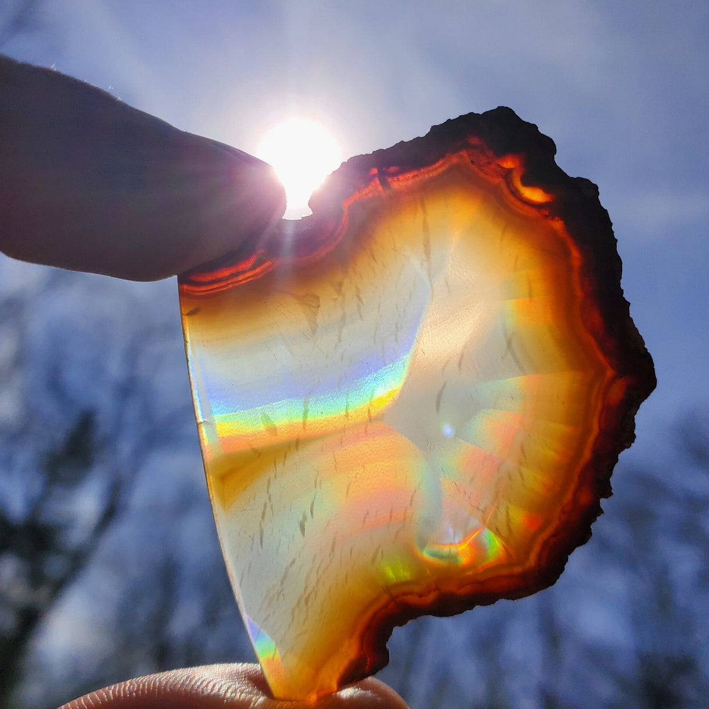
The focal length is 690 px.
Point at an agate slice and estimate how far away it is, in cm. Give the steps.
Position in the image: (412, 393)
Endpoints: (274, 692), (537, 130)
Size in pixels = √((537 - 274)² + (692 - 130)²) = 620 px
Physical size ≈ 6.1 cm
Depth = focal length × physical size / size in pixels = 690 × 6.1 / 620 = 6.8 cm
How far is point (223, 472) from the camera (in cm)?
7.2
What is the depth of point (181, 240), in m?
0.073
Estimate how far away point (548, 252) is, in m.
0.062
